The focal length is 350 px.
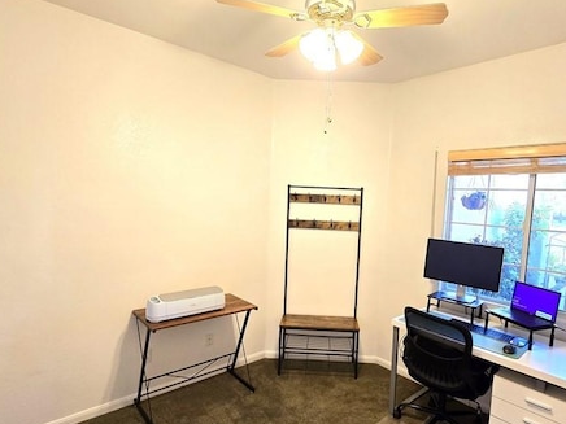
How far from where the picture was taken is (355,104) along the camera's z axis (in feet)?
10.6

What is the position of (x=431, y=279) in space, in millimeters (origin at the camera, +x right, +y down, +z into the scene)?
(1198, 545, 2665)

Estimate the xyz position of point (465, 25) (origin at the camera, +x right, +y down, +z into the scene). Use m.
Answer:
(1.10, -1.11, 2.05)

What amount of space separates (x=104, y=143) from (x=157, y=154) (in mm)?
350

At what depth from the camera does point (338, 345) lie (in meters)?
3.33

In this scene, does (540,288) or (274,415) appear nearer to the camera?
(540,288)

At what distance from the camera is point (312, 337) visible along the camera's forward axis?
3.37 m

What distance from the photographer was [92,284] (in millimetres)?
2474

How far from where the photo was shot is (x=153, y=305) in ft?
7.85

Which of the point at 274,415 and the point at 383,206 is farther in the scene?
the point at 383,206

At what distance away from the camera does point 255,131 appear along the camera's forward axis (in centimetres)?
322

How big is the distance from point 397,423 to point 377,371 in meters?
0.76

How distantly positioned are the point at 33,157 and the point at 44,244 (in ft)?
1.72

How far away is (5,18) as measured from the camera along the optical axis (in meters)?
2.16

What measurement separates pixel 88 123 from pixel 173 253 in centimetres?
105

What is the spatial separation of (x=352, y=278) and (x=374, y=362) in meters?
0.86

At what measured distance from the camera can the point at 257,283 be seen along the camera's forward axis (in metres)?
3.33

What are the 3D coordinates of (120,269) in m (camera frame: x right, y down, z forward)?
(-1.14, 0.42, 2.59)

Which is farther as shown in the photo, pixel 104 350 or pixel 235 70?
pixel 235 70

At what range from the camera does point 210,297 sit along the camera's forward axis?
2614 mm

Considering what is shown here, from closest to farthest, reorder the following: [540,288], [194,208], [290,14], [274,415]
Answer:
[290,14]
[540,288]
[274,415]
[194,208]

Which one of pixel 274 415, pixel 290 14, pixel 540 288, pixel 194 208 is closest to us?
pixel 290 14

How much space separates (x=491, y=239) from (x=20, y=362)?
3.32 metres
